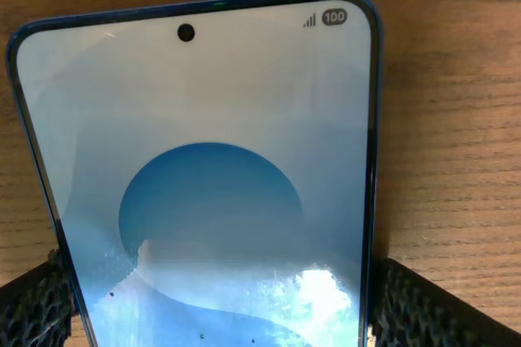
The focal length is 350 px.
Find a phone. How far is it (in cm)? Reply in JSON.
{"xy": [199, 102], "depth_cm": 7.2}
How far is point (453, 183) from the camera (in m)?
0.087
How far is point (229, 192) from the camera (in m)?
0.078
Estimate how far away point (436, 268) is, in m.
0.096
